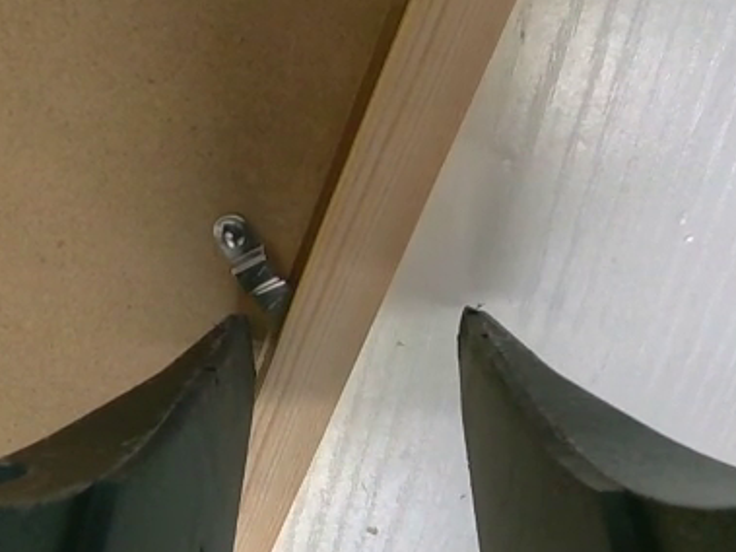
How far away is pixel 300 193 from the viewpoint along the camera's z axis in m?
0.14

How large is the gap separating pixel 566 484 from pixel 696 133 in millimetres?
92

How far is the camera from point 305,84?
0.13 meters

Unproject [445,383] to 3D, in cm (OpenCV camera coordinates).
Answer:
(1.7, 2.3, 16.8)

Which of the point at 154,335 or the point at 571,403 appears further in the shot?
the point at 154,335

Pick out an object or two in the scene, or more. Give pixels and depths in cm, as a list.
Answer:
- worktop (711,152): 14.2 cm

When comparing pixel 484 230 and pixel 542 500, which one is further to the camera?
pixel 484 230

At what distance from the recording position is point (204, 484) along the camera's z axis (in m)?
0.10

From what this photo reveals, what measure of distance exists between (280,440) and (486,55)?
0.09 metres

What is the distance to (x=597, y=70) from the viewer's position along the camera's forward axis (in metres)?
0.14

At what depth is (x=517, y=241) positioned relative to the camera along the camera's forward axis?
0.15 meters

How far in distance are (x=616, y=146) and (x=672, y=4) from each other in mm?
27

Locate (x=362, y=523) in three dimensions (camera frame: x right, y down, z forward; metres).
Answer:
(-0.001, 0.060, 0.186)

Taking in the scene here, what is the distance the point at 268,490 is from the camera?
174 mm

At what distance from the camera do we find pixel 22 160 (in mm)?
144

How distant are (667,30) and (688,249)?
0.145 feet

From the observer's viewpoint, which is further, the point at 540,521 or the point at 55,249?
the point at 55,249

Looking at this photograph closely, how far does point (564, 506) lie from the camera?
0.244 feet
